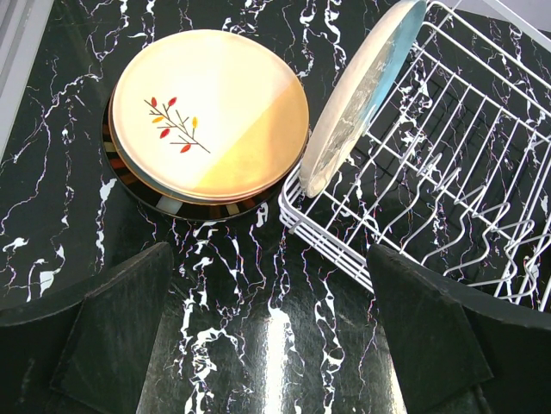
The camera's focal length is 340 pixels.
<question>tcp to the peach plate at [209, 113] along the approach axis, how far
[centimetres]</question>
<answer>23.2 centimetres along the approach axis.</answer>
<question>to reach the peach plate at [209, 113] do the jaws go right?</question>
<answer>No.</answer>
